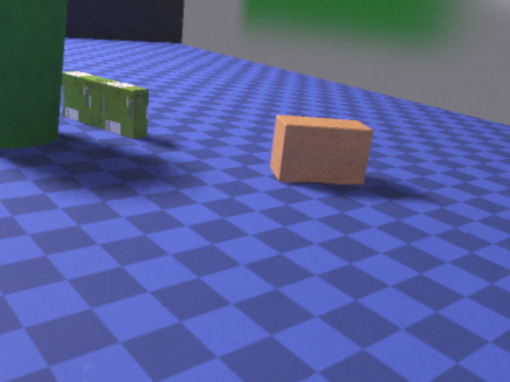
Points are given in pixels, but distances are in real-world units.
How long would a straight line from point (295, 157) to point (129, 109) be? Roughly 6.1 in.
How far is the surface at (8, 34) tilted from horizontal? Roughly 86 degrees.
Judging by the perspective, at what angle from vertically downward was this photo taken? Roughly 70 degrees.
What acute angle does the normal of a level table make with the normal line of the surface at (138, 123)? Roughly 90 degrees.
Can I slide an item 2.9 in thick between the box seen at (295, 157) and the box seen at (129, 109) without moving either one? Yes.
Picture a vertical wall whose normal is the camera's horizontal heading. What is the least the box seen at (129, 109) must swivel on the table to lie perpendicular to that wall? Roughly 57 degrees.
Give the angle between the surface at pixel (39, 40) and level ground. Roughly 86 degrees.
